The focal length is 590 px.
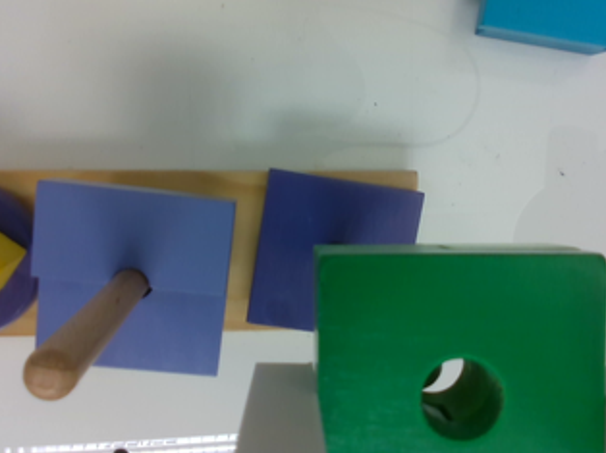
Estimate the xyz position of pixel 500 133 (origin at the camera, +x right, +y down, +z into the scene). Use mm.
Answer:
(109, -51, 329)

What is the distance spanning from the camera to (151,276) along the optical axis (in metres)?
0.24

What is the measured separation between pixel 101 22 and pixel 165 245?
0.14 meters

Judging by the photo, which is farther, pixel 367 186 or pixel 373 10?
pixel 373 10

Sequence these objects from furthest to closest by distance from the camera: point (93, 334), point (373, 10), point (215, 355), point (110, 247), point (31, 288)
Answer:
point (373, 10), point (31, 288), point (215, 355), point (110, 247), point (93, 334)

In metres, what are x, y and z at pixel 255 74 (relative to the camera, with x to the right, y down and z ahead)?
(-0.025, -0.082, 0.317)

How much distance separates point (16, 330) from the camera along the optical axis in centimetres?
30.1

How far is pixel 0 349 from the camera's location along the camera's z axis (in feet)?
1.04

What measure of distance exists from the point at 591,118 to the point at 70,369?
0.30 meters

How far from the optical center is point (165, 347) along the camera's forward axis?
0.25 m

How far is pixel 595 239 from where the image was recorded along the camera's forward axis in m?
0.34

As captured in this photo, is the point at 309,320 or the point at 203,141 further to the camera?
the point at 203,141

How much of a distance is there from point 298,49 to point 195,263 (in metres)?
0.14

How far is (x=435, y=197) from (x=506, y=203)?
0.134 ft

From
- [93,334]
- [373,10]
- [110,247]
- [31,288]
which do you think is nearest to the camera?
[93,334]

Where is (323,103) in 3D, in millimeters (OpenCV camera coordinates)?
(11, -67, 321)

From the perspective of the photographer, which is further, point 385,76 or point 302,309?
point 385,76

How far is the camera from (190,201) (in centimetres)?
23.5

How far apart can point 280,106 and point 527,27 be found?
0.13m

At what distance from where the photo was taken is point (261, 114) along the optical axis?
32.0 centimetres

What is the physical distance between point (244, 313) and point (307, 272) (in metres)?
0.04

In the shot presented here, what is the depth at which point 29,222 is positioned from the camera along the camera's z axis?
11.12 inches

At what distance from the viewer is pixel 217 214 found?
23.7 cm
